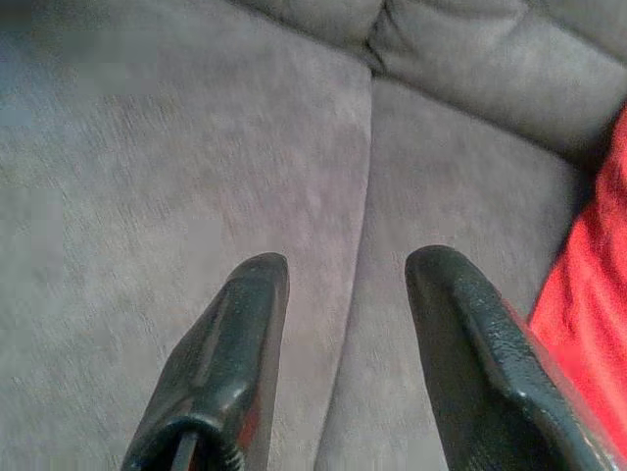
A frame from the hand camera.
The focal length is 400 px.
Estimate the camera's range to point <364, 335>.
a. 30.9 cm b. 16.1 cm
a
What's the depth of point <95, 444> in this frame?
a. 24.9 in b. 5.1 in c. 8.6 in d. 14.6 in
c
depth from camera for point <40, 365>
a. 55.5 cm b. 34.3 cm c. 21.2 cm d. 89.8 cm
c
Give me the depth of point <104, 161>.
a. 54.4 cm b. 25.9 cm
b
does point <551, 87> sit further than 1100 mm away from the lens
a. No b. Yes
a
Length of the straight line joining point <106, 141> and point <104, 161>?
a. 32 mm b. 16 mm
b
